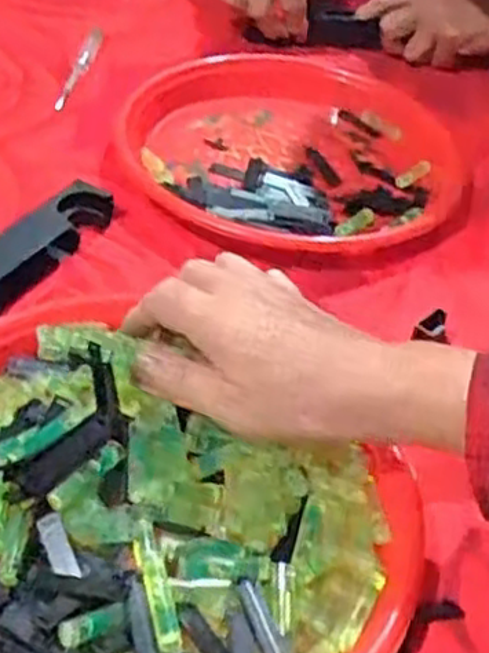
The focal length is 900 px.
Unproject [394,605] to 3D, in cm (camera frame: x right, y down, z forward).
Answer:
(6.2, 11.5, 38.9)

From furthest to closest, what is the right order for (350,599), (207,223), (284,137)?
(284,137) > (207,223) > (350,599)

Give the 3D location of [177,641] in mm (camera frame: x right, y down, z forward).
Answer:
(-27, 124, 369)

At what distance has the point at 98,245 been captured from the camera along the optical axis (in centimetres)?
58.5

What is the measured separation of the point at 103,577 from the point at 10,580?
40 millimetres

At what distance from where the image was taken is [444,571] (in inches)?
17.20

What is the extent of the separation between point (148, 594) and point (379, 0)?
1.993ft

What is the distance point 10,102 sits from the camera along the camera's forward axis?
0.704m

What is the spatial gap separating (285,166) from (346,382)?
1.028 feet

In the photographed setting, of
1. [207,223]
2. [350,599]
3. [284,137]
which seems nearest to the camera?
[350,599]

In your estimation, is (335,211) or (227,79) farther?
(227,79)

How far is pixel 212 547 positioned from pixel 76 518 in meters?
0.061

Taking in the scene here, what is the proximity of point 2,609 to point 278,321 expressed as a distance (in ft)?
0.553

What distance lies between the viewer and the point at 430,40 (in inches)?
31.74

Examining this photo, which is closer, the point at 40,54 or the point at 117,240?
the point at 117,240

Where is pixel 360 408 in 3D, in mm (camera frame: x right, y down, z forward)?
(49, 35, 393)

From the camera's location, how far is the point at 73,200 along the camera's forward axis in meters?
0.587

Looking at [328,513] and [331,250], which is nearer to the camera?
[328,513]

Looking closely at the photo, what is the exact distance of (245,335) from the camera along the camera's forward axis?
411mm

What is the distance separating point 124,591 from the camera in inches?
15.07

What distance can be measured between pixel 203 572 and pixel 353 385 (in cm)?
10.3

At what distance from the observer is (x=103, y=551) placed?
0.402m

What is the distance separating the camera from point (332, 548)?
0.417 metres
